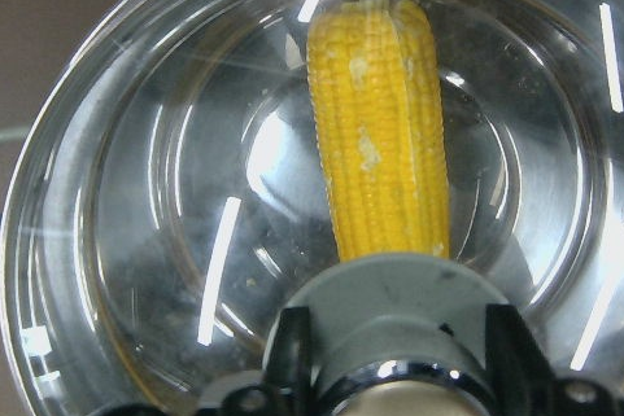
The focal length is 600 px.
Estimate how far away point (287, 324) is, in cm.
14.4
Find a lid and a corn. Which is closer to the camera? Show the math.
Lid: pixel (166, 215), depth ≈ 27.3 cm
Corn: pixel (371, 57), depth ≈ 22.1 cm
Depths: 22.1 < 27.3
Closer to the camera: corn
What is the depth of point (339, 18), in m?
0.223
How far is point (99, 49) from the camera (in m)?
0.185
